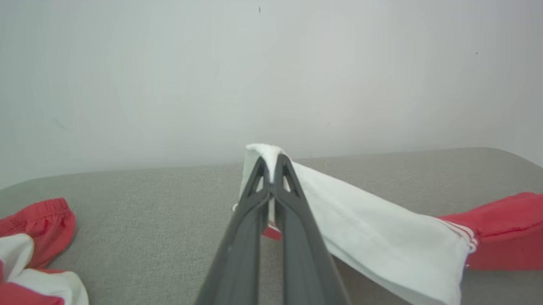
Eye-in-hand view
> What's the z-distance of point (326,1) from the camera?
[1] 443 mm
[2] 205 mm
[1] 443 mm
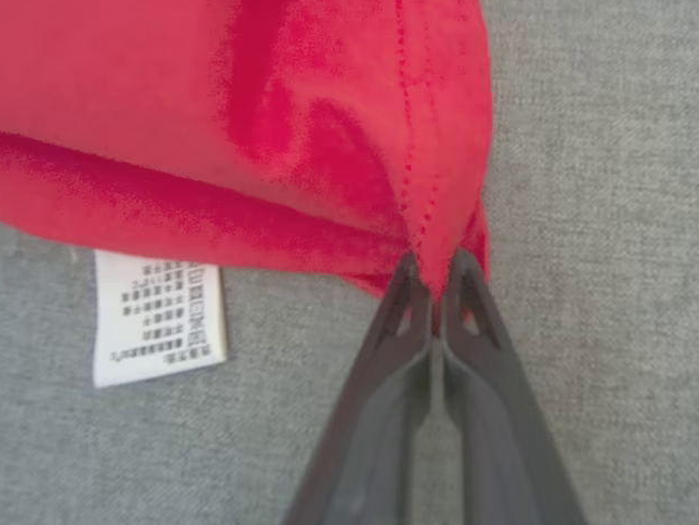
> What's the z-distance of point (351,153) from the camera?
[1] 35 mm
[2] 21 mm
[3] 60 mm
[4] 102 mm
[4] 102 mm
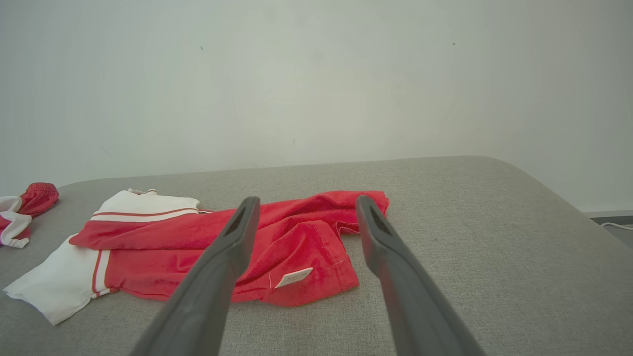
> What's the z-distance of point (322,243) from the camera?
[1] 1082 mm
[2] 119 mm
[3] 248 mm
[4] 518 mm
[3] 248 mm
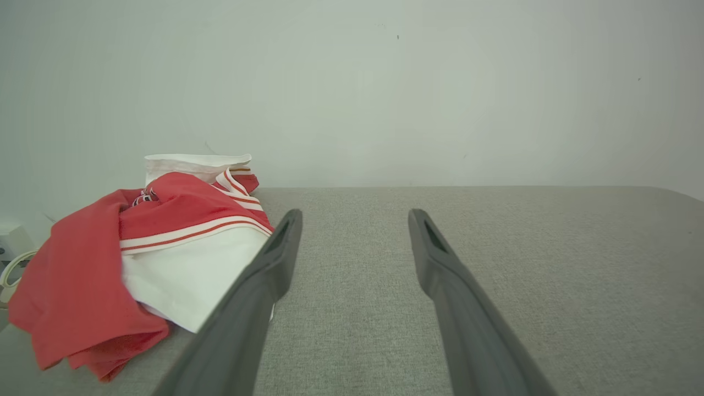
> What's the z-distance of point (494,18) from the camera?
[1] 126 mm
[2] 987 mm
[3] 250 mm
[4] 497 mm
[4] 497 mm
